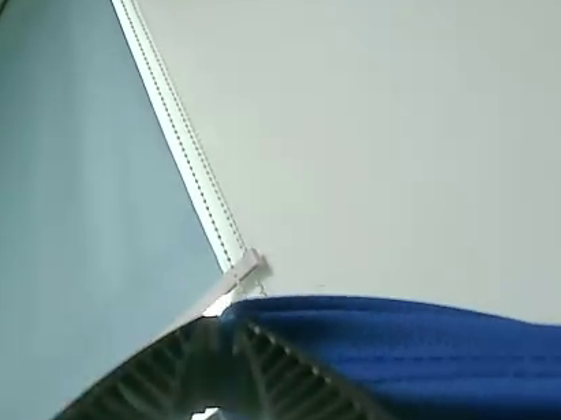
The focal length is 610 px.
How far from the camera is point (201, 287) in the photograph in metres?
1.089

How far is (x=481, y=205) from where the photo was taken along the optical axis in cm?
78.0

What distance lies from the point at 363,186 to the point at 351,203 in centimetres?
3.1

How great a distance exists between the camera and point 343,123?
3.014 ft

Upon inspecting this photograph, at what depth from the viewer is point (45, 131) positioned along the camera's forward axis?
4.808ft

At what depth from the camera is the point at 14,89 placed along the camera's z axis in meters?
1.572

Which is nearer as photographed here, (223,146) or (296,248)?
(296,248)

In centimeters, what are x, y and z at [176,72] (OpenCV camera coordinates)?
(-19.3, -25.5, 114.7)

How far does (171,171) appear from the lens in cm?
118.1

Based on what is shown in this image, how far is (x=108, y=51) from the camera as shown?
135.5 cm

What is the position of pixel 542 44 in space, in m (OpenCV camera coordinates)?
(0.318, -0.201, 0.770)

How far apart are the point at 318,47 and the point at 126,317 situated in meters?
0.639

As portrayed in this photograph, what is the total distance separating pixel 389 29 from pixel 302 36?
0.152 m

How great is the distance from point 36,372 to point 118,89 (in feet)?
2.161

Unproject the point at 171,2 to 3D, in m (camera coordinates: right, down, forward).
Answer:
(-0.209, -0.397, 1.181)

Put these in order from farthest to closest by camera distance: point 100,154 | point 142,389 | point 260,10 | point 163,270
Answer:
1. point 100,154
2. point 163,270
3. point 260,10
4. point 142,389

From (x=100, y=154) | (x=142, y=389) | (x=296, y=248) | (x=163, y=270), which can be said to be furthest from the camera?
(x=100, y=154)

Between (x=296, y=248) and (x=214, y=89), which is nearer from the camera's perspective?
(x=296, y=248)

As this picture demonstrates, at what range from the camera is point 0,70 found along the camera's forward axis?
1621mm

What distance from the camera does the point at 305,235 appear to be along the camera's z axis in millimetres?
925

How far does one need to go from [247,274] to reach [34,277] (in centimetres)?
68.5

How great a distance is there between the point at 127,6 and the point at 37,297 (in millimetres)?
680

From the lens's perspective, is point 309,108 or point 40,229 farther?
point 40,229
